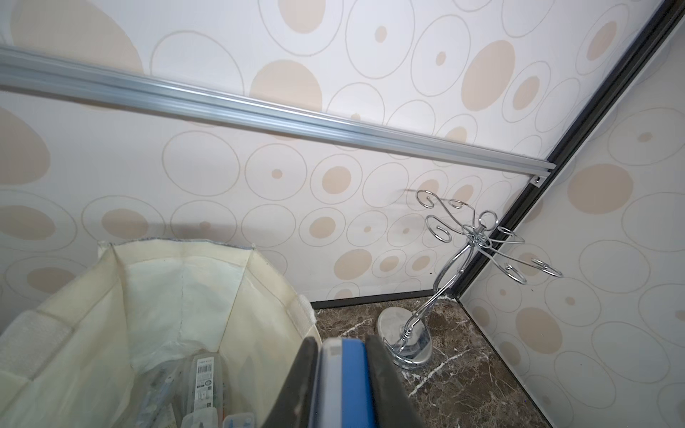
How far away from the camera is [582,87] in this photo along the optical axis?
0.501m

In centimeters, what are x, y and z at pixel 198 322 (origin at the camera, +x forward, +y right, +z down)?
(36.4, -21.4, 15.6)

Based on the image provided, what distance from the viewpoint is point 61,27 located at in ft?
0.800

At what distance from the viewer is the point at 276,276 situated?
11.55 inches

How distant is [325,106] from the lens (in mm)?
369

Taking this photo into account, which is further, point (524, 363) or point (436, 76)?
point (524, 363)

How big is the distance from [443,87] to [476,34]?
79 mm

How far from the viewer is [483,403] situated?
0.529 meters

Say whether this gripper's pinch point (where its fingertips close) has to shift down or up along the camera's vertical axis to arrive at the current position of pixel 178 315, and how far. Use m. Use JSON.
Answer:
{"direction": "down", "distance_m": 0.089}

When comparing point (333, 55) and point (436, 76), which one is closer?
point (333, 55)

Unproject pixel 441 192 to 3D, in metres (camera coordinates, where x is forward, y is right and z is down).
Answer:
(0.561, 0.238, -0.046)

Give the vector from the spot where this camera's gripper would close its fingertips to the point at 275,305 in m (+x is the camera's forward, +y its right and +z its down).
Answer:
(0.202, -0.079, 0.057)

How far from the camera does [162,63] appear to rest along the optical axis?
11.18 inches

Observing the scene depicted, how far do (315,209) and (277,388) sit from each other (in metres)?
0.283

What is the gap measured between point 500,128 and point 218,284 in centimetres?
58.3

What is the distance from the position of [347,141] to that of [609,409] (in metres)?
0.747

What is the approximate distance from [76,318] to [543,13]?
704 millimetres

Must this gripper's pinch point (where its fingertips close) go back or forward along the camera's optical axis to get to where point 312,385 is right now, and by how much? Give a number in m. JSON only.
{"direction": "back", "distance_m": 0.022}

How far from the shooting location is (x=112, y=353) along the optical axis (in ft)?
0.899

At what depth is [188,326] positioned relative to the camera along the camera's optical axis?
0.367 metres

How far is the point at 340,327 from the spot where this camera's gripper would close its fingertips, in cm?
52.5

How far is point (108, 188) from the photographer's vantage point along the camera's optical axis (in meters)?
0.346

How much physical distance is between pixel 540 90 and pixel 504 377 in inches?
24.44

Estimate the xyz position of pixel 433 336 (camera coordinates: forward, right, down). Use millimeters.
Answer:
(629, 247, 303)

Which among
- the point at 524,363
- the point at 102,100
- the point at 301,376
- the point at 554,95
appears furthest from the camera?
the point at 524,363

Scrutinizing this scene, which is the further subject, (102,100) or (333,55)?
(333,55)

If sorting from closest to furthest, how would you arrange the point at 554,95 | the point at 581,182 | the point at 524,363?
the point at 554,95
the point at 581,182
the point at 524,363
